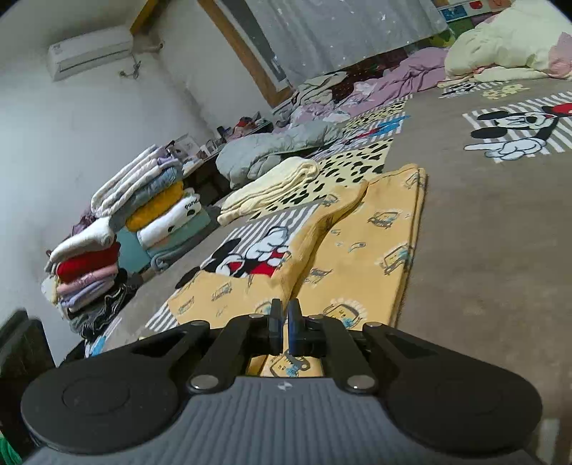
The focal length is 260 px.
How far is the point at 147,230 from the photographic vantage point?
60.4 centimetres

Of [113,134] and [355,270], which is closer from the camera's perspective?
[355,270]

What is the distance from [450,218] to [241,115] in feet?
7.30

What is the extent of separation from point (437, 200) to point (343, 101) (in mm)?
1228

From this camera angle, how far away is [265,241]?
414mm

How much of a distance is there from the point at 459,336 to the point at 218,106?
2.47 m

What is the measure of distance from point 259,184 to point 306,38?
137.7cm

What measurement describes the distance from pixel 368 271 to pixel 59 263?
704 millimetres

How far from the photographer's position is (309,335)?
0.310ft

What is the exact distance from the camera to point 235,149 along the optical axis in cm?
101.9

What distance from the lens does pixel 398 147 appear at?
0.46 m

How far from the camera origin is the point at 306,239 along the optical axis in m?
0.30

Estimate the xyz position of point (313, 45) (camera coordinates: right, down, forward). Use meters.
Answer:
(0.205, -1.268, 1.372)

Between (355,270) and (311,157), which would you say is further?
(311,157)

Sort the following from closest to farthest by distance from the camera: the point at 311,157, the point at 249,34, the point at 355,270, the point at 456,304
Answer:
the point at 456,304 → the point at 355,270 → the point at 311,157 → the point at 249,34

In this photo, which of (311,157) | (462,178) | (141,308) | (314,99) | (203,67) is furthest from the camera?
(203,67)

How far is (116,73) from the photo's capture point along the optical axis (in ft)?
5.47

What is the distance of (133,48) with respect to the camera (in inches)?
68.91

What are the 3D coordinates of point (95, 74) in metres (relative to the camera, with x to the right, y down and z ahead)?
(-1.594, -1.430, 1.522)

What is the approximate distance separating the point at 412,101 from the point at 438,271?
960mm

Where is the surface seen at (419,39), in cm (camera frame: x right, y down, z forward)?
(79.6, -117.0, 104.7)

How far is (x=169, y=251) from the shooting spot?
0.64 m

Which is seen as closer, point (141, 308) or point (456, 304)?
point (456, 304)
